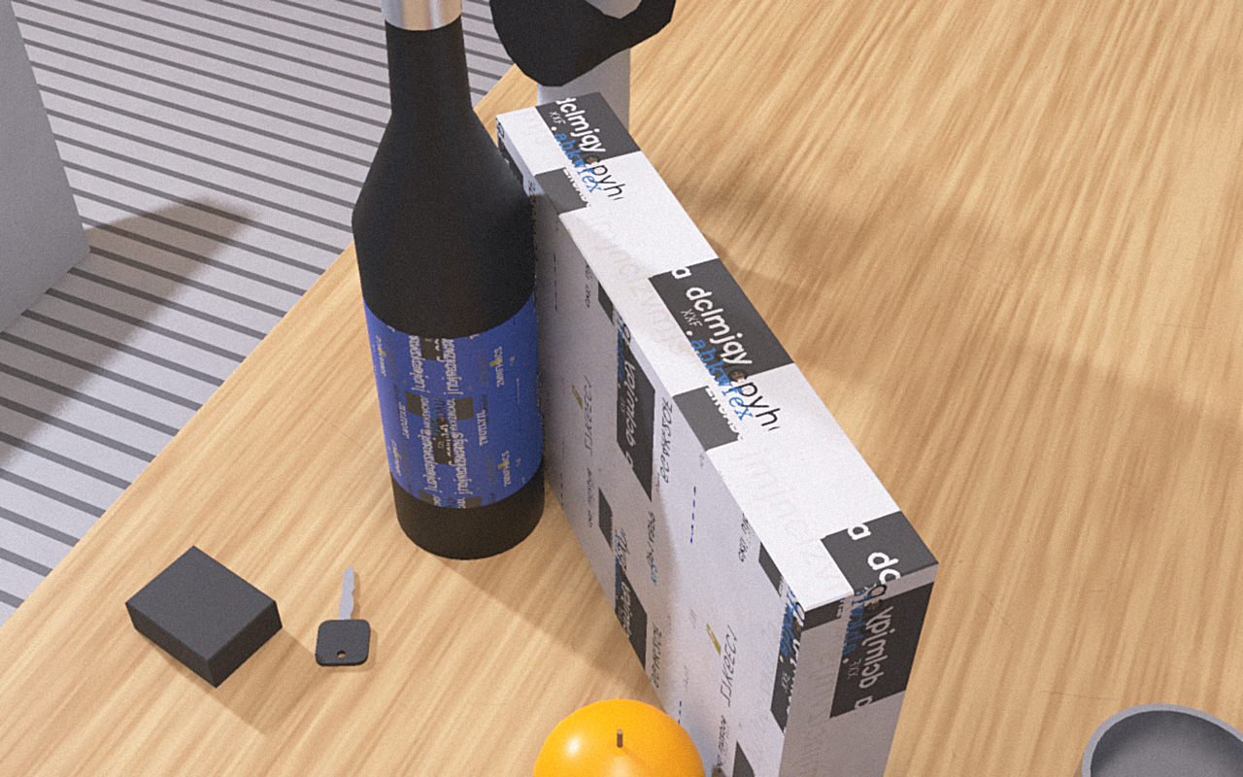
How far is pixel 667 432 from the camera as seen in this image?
0.550 metres

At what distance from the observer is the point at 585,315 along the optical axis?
2.003ft

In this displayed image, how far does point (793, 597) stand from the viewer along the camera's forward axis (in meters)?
0.474

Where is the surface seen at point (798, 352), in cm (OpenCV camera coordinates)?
(10.0, -2.1, 83.3)

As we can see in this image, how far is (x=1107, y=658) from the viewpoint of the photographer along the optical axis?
69.1 cm

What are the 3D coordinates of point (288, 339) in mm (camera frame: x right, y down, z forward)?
(-188, -28, 837)

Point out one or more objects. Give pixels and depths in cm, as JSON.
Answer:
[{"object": "block", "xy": [204, 616], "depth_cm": 67.6}, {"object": "box", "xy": [709, 472], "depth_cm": 51.8}]

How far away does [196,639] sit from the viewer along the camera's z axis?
667 mm

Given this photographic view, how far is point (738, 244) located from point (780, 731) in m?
0.429

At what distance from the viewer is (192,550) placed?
70.3cm

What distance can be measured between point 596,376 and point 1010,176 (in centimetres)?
43.9

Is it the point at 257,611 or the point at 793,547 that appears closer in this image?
the point at 793,547

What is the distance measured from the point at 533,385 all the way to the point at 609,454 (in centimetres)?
6.2

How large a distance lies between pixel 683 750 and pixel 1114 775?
0.172 metres

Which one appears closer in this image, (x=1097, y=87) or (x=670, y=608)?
(x=670, y=608)

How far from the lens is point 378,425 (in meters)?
0.790

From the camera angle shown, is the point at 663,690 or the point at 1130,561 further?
the point at 1130,561

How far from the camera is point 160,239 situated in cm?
220.5
